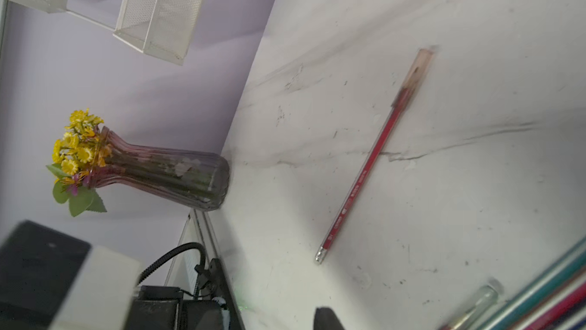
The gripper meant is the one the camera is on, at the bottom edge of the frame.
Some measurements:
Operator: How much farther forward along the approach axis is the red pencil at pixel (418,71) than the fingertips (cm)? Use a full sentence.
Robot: Along where the gripper points, the separation between its tips and the red pencil at pixel (418,71) is 17.6 cm.
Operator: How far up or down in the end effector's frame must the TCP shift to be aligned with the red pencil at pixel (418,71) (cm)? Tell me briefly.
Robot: You'd move 4.3 cm up.
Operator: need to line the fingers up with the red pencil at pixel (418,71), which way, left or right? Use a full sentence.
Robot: From the hand's current position, the red pencil at pixel (418,71) is to the right.
